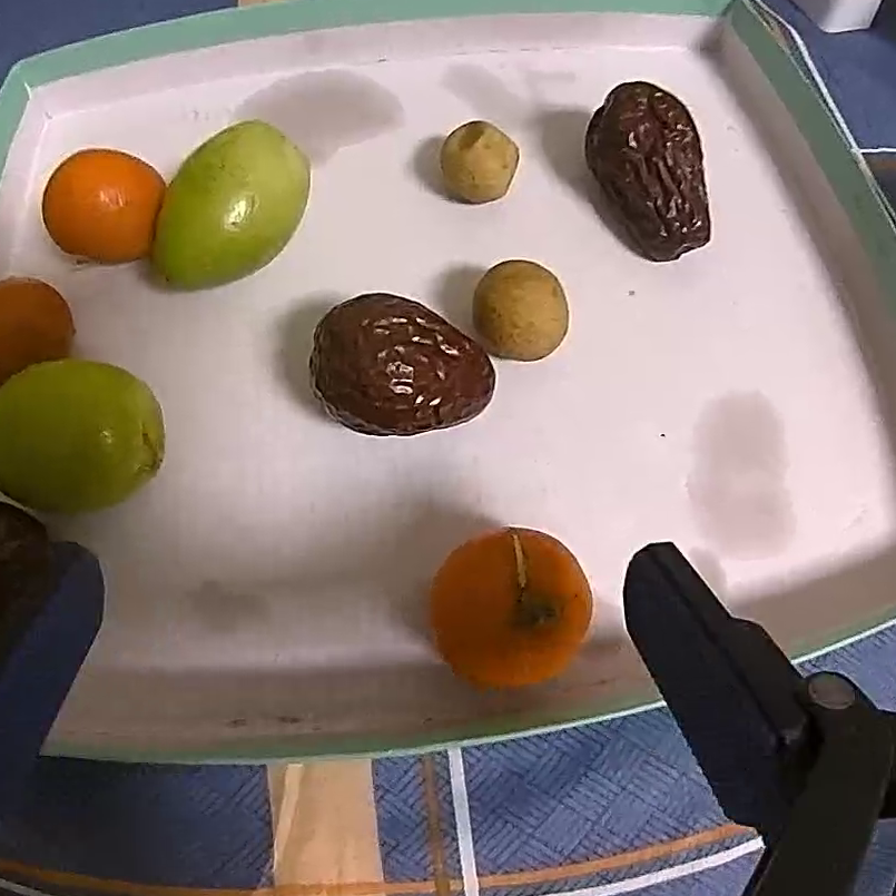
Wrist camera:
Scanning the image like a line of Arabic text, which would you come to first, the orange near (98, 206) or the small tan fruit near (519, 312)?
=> the small tan fruit
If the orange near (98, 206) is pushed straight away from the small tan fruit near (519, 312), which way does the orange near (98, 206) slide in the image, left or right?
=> left
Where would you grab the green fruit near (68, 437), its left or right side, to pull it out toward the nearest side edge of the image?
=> left
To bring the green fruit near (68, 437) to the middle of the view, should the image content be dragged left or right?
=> right
